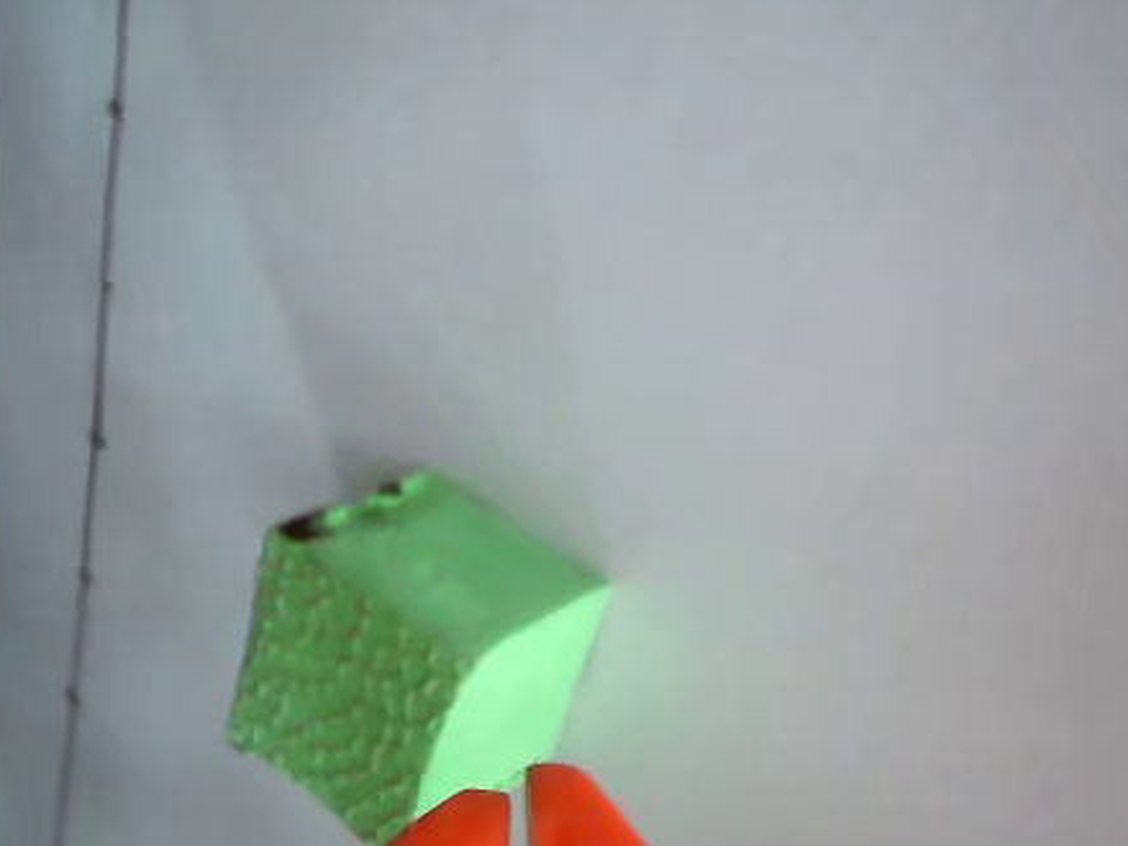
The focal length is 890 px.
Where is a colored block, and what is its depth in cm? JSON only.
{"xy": [424, 634], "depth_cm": 10.0}
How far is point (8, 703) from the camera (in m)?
0.243
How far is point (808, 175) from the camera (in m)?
0.090
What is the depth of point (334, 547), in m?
0.110
